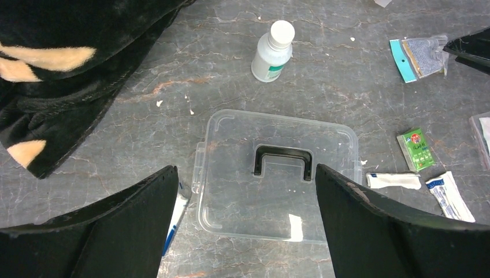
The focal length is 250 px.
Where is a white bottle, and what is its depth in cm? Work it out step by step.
Position in the image: (274, 48)
Opposite edges: (257, 46), (290, 56)
Size in the image = sqrt((290 - 257)^2 + (56 - 46)^2) = 34 px
True size ≈ 4.4 cm
Distance from the camera = focal length * true size / size in the image = 250 * 4.4 / 34 = 32.4 cm
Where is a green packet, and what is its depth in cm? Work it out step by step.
Position in the image: (412, 142)
Opposite edges: (407, 131), (423, 168)
Size in the image = sqrt((423 - 407)^2 + (168 - 131)^2) = 40 px
True size ≈ 6.0 cm
Distance from the camera = focal length * true size / size in the image = 250 * 6.0 / 40 = 37.5 cm
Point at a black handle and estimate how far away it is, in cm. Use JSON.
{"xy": [301, 154], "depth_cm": 34.1}
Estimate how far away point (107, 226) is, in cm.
7.5
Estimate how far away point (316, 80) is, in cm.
39.0
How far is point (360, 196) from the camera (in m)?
0.095
